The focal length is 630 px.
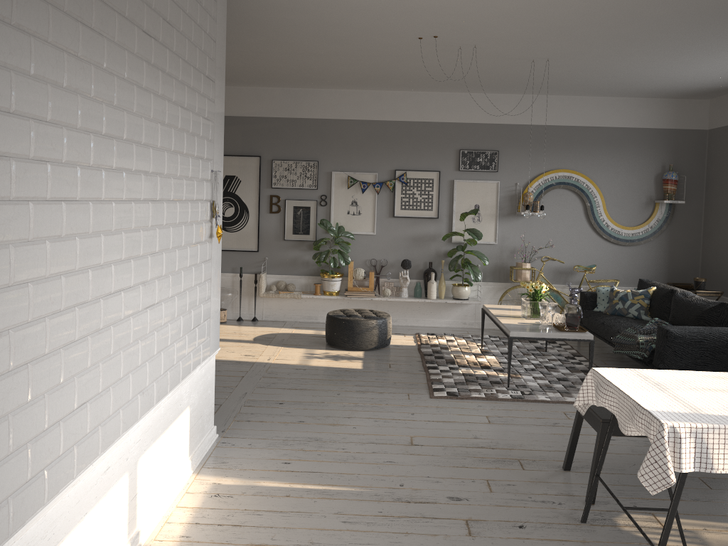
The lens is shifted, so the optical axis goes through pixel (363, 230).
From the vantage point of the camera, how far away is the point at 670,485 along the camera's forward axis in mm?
2327

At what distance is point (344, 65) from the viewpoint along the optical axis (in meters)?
6.60

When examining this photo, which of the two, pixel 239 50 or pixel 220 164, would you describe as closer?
pixel 220 164

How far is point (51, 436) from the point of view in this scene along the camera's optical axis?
2001 mm

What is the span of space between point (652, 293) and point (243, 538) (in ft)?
17.8

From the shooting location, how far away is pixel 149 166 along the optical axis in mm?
2768

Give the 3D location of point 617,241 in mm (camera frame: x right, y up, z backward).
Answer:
(3217, -144, -7984)

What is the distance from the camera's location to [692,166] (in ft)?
26.1

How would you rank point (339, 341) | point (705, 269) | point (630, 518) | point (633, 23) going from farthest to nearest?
point (705, 269) → point (339, 341) → point (633, 23) → point (630, 518)

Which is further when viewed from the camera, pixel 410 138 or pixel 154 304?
pixel 410 138

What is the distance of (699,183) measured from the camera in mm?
7964

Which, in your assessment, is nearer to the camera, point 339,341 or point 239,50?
point 239,50

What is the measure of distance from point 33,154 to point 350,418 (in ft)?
10.8

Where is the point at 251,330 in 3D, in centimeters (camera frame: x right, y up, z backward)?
(-135, -120, -752)

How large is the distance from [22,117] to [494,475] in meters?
3.13

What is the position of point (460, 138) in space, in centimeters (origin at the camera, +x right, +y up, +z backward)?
(123, 116, -801)

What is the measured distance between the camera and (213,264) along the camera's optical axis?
12.8 feet

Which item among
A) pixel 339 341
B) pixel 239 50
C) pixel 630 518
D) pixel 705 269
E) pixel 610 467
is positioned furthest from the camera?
pixel 705 269

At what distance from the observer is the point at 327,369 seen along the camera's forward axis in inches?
232

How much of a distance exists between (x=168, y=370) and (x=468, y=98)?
5.87m

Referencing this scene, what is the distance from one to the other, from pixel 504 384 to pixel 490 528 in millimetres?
2501

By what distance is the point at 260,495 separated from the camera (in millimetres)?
3353

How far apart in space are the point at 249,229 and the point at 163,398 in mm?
5136
